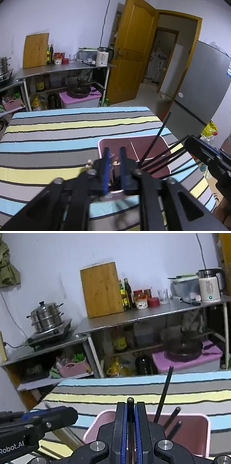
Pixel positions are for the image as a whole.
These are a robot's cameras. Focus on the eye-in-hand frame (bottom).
1. What's the 3D distance the spot at pixel column 188, row 407 to the spot at pixel column 104, row 266?
54.6 inches
2. Check if the spot at pixel column 171, row 390 is closer to camera than the spot at pixel column 104, row 393. Return a boolean.
True
3. Length of the straight line joining the spot at pixel column 104, row 393 and the spot at pixel column 188, row 461?
19.9 inches
4. Depth reading at the spot at pixel column 188, row 461?
2.4 inches
5. What's nearer the camera in this picture, the spot at pixel column 210, row 346 or the spot at pixel column 188, row 407?
The spot at pixel column 188, row 407
6. Estimate the distance from the camera to the spot at pixel column 72, row 364.
51.6 inches
